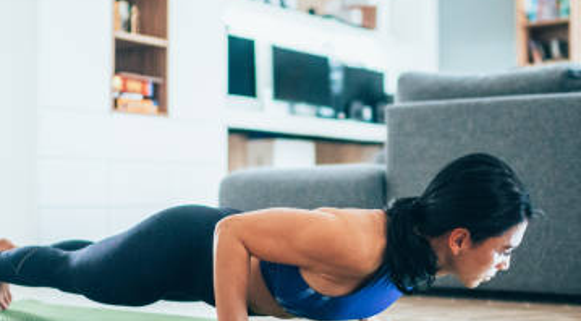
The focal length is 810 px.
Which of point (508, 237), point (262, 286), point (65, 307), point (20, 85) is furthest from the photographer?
point (20, 85)

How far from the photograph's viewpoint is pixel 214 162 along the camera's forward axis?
507 cm

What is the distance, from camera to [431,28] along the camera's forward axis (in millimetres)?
7492

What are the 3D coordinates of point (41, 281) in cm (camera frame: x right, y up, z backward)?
(-65, -32, -215)

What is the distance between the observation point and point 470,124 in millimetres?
3054

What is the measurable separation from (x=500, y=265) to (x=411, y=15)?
617 cm

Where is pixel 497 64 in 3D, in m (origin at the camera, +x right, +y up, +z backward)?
(1.90, 0.88, -7.33)

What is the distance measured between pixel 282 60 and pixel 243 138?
67 cm

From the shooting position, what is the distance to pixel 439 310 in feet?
9.19

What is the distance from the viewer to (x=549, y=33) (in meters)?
6.93

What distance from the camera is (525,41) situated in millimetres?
6852

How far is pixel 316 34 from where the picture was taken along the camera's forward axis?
6923mm

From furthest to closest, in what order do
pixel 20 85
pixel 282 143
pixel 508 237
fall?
pixel 282 143
pixel 20 85
pixel 508 237

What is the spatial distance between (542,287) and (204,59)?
2.81m

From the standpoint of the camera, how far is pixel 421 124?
10.3 ft

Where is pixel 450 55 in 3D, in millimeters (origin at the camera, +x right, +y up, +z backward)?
(1530, 996, -7667)

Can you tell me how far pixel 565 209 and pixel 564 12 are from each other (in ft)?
13.9

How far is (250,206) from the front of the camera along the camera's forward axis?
3485 mm

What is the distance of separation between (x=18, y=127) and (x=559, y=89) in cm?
259

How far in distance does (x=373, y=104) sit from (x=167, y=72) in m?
2.81

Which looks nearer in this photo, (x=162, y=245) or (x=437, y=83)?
(x=162, y=245)

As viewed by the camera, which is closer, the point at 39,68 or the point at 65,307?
the point at 65,307

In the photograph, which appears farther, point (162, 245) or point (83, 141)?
point (83, 141)
